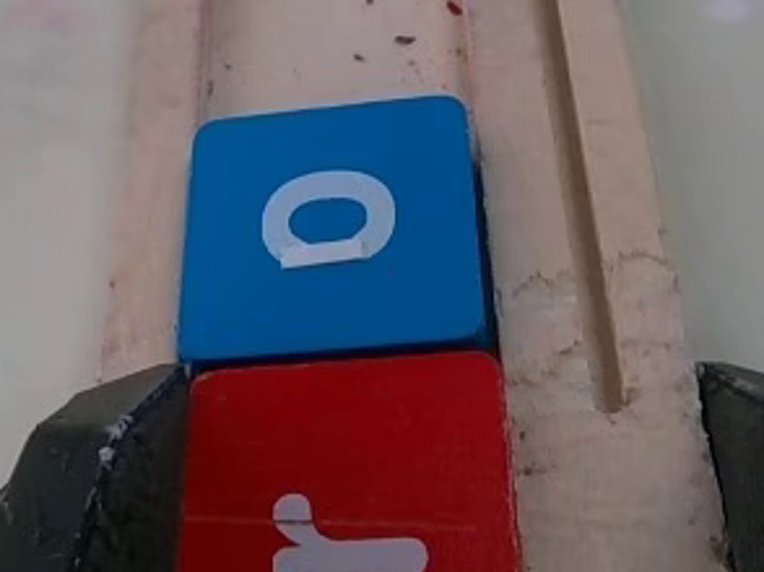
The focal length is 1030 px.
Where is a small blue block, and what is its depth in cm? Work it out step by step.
Pixel: (331, 240)
Opposite edges: (185, 239), (475, 219)
Size in the image = √((475 − 185)² + (239 − 219)²) = 291 px
Physical size ≈ 3.2 cm
Distance from the camera = focal length × physical size ÷ size in the image = 1030 × 3.2 ÷ 291 = 11.3 cm
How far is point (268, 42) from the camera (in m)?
0.142
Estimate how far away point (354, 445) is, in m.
0.100
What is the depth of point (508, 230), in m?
0.117
